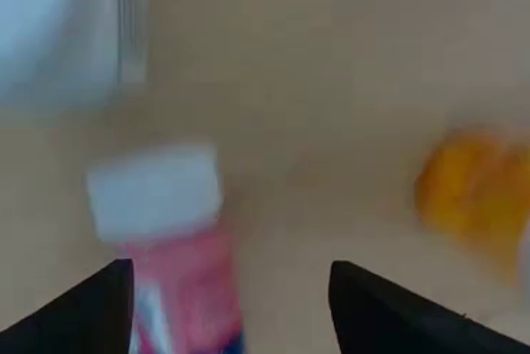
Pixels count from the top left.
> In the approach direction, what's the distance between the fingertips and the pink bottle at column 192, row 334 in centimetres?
1.6 cm
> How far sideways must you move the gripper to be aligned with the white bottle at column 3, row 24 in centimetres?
left: 3.7 cm
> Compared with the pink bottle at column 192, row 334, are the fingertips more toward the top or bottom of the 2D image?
top
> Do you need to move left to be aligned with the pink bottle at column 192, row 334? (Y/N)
Y
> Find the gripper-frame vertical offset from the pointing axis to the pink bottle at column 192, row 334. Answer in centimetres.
down: 2.5 cm
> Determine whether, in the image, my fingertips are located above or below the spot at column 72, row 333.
above
